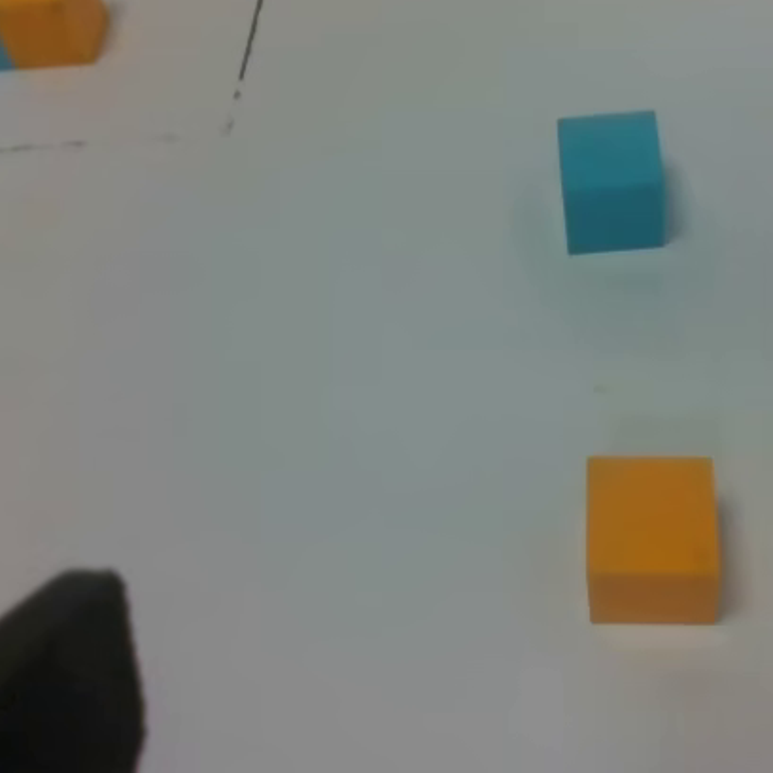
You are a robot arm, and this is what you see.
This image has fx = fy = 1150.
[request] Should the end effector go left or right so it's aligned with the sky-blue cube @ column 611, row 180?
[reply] It's right for the sky-blue cube @ column 611, row 180.
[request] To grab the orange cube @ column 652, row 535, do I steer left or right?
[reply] From what I can see, right.
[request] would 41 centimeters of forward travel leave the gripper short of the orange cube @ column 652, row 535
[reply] No
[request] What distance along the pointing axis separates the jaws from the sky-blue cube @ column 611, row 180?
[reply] 32.9 centimeters.
